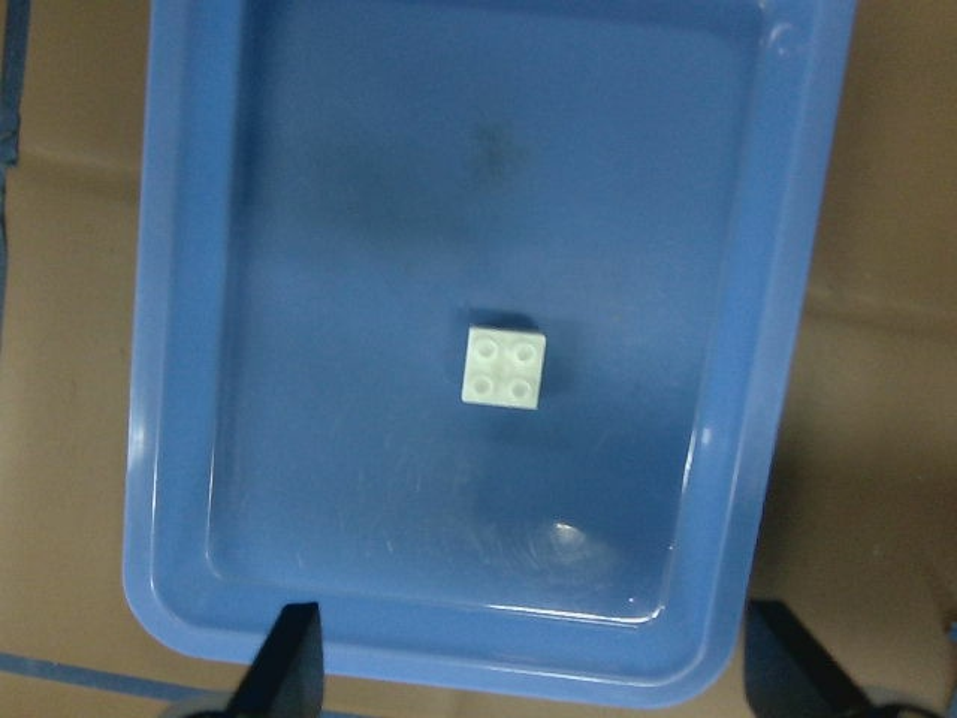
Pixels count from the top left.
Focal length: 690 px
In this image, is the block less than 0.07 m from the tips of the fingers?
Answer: Nope.
